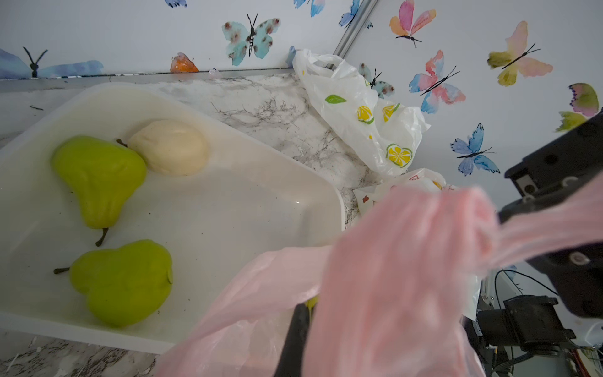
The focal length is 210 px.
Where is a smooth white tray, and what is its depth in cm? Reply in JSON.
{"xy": [326, 202], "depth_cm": 36.8}
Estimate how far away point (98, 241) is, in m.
0.234
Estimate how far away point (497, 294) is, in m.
0.605
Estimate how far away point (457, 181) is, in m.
0.687
